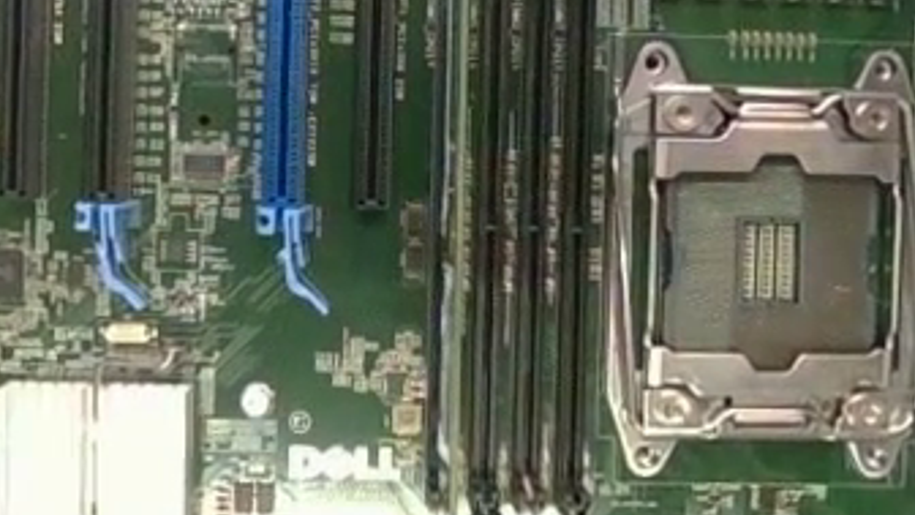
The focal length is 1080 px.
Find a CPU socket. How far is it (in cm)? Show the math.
Pixel: (766, 227)
Edges: (771, 438), (776, 90)
Size in the image = √((776 − 771)² + (438 − 90)²) = 348 px
Physical size ≈ 8.4 cm
Depth = focal length × physical size ÷ size in the image = 1080 × 8.4 ÷ 348 = 26.1 cm
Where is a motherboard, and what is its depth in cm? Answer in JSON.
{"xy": [513, 83], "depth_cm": 25.9}
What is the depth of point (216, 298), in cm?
25.8
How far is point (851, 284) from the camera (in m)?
0.260
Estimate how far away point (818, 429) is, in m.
0.258
